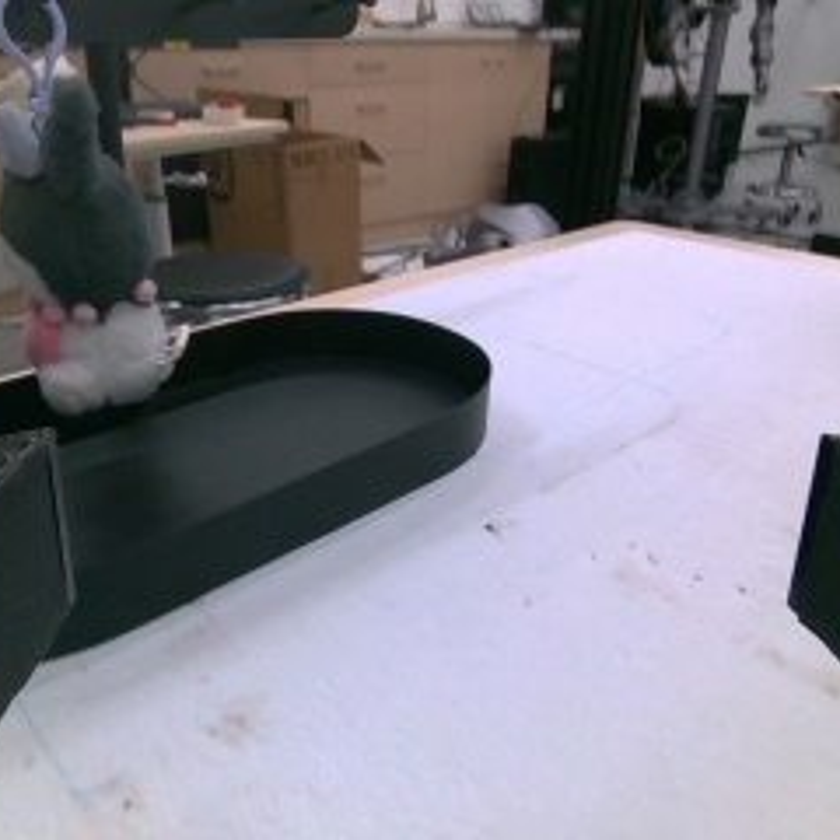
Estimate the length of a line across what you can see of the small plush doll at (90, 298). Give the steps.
Actual size ≈ 11.2 cm
Opposite edges: (29, 113), (124, 399)
Apparent size = √((124 − 29)² + (399 − 113)²) = 301 px
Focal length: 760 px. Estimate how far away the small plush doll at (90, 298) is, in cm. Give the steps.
Distance = focal length × actual size / apparent size = 760 × 11.2 / 301 = 28.3 cm
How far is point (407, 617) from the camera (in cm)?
24.8
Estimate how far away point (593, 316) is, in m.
0.510
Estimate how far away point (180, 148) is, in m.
1.510
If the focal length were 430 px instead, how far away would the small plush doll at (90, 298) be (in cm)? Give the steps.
Distance = focal length × actual size / apparent size = 430 × 11.2 / 301 = 16.0 cm
